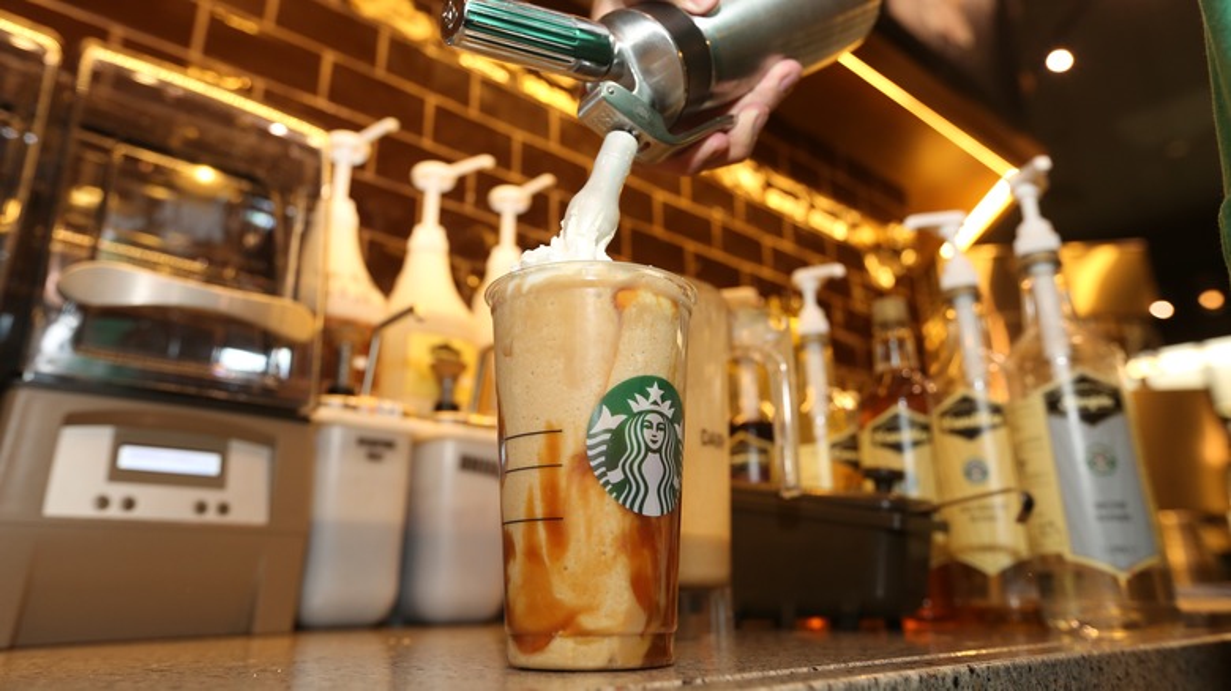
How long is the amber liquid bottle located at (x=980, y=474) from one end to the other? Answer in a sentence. It's about 9.8 in long.
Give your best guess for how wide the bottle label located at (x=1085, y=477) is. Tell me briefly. 3.1 in or so.
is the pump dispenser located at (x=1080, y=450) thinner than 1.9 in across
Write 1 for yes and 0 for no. 0
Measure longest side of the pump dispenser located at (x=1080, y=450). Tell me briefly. Approximately 13.0 in.
